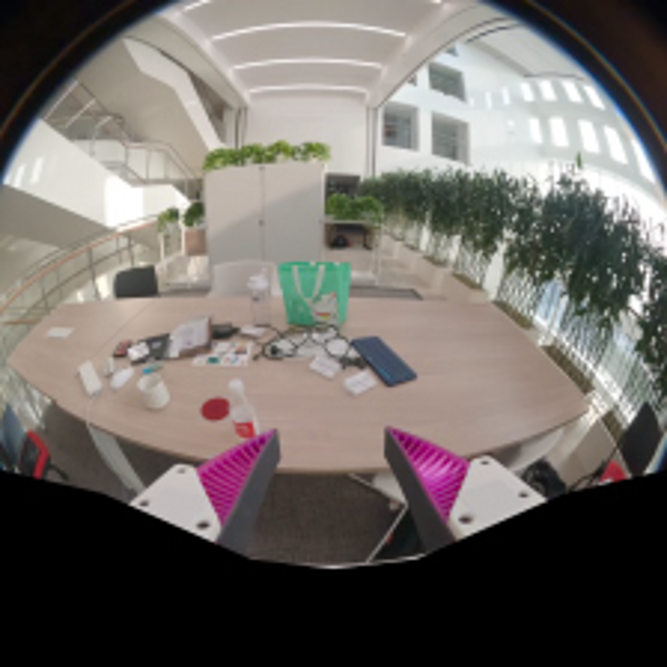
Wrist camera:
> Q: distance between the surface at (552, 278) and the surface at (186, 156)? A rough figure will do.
Around 7.0 m.
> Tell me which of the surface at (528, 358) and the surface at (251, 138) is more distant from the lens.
The surface at (251, 138).
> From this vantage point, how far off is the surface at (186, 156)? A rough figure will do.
Around 4.2 m.
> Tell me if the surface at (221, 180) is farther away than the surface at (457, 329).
Yes.
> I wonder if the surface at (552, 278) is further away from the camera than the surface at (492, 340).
Yes.
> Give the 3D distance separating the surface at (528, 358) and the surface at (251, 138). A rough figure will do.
Around 6.9 m.
